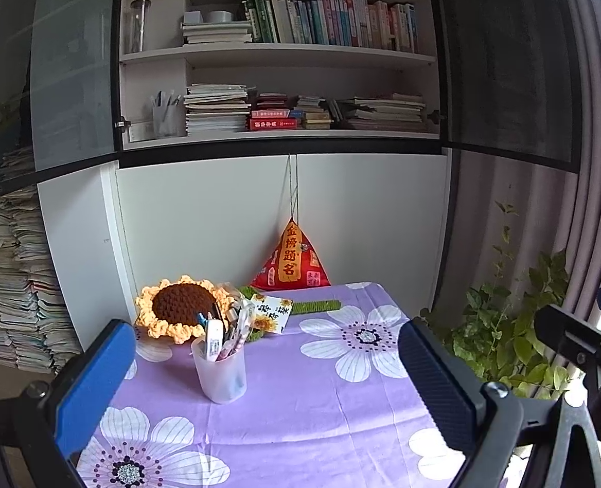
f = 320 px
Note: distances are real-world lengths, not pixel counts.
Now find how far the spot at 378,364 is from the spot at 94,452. 48.1 centimeters
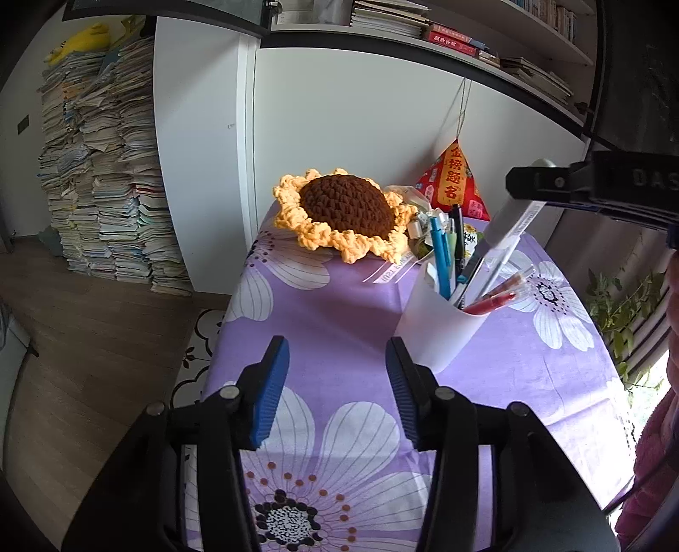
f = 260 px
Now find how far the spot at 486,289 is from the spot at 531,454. 17.1 centimeters
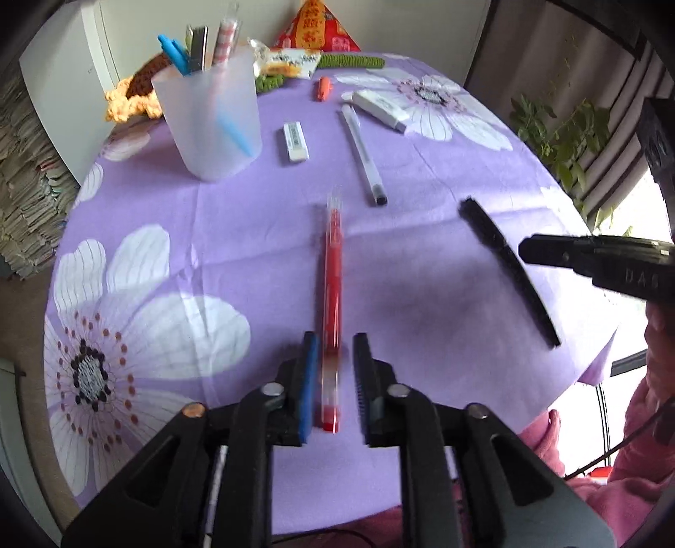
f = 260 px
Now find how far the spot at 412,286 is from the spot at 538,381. 11.8 centimeters
